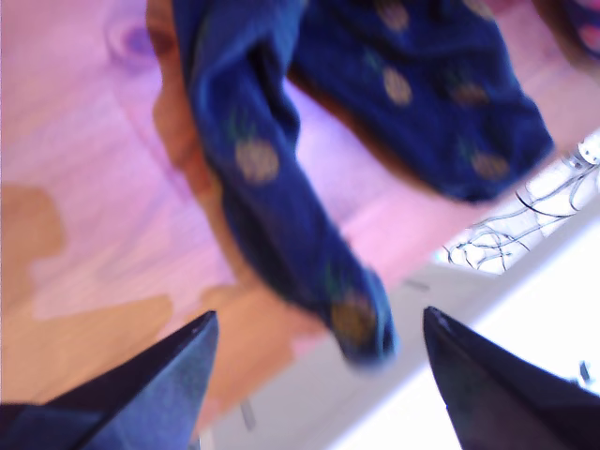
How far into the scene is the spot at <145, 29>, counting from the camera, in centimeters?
14.5
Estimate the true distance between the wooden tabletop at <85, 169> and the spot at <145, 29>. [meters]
0.052
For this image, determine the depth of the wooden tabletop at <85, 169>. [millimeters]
145
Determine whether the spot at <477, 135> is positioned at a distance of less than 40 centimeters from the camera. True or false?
true
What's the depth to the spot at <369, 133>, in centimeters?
18.2
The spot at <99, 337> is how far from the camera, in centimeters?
15.5
